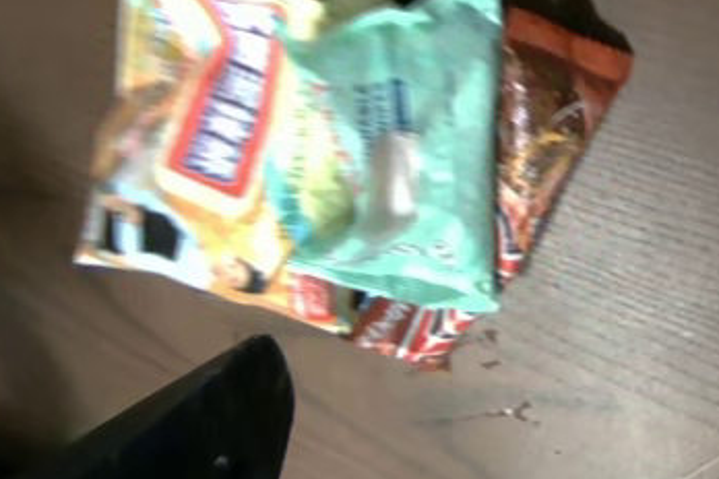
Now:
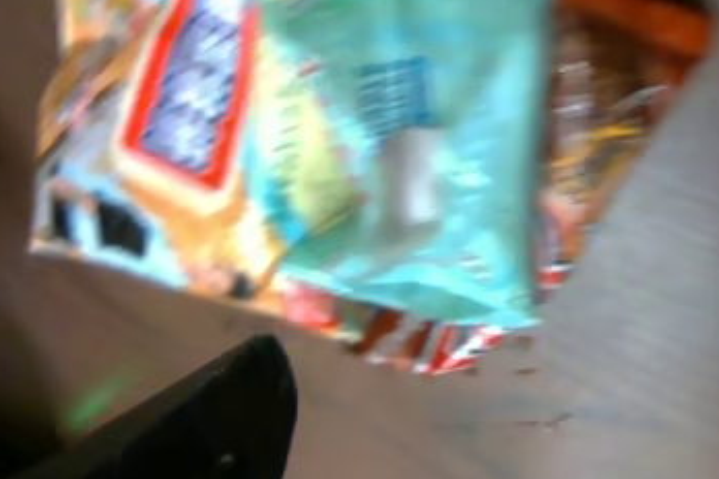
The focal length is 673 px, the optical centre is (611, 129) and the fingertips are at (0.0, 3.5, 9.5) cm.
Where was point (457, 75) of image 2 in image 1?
[431, 92]
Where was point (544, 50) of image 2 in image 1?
[496, 73]
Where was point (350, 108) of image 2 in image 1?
[348, 119]
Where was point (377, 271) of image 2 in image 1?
[367, 254]
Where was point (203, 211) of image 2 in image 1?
[228, 216]
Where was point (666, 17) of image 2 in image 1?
[591, 50]
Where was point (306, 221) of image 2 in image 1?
[310, 224]
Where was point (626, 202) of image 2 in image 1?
[567, 204]
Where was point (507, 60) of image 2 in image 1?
[468, 81]
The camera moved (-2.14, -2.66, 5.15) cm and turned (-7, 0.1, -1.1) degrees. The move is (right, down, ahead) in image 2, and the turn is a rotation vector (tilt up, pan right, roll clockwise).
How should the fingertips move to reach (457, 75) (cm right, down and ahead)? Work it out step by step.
Same point in image 1: (431, 92)
Lens distortion: small
Corrected for the turn = (431, 92) rotated by (7, -0.1, 1.1) degrees = (429, 5)
Disparity in y = 5 − 75 = -70 px
Pixels from centre = 5 − 129 = -124 px
Depth = (focal length × move down − pixels from centre × move ahead) / disparity = (673 × (-2.66) − (-124) × 5.15) / (-70) = (-1790.18 − (-638.6)) / (-70) = -1151.58 / (-70) = 16.5 cm
Right of the camera = (x − centre x) × depth / focal length = (457 − 611) × 16.5 / 673 = -3.8 cm
Down from the camera = (y − centre y) × depth / focal length = (75 − 129) × 16.5 / 673 = -1.3 cm
Offset = (right, down, depth) − fingertips = (-3.8, -1.3, 16.5) − (0.0, 3.5, 9.5) = (-3.8, -4.8, 7.0) cm
Is that point where the fingertips would close? no
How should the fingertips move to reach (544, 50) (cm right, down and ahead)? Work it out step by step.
Same point in image 1: (496, 73)
Lens distortion: small
Corrected for the turn = (496, 73) rotated by (7, -0.1, 1.1) degrees = (495, -13)
Disparity in y = -13 − 50 = -63 px
Pixels from centre = -13 − 129 = -142 px
Depth = (focal length × move down − pixels from centre × move ahead) / disparity = (673 × (-2.66) − (-142) × 5.15) / (-63) = (-1790.18 − (-731.3)) / (-63) = -1058.88 / (-63) = 16.8 cm
Right of the camera = (x − centre x) × depth / focal length = (544 − 611) × 16.8 / 673 = -1.7 cm
Down from the camera = (y − centre y) × depth / focal length = (50 − 129) × 16.8 / 673 = -2.0 cm
Offset = (right, down, depth) − fingertips = (-1.7, -2.0, 16.8) − (0.0, 3.5, 9.5) = (-1.7, -5.5, 7.3) cm
Is that point where the fingertips would close? no
